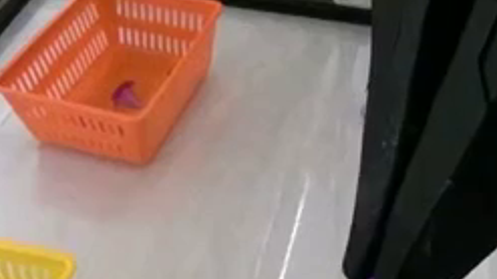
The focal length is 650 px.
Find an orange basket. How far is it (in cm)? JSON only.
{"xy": [99, 83], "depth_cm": 52.3}
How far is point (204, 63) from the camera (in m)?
0.527
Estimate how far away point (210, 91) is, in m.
0.530
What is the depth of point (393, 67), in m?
0.111
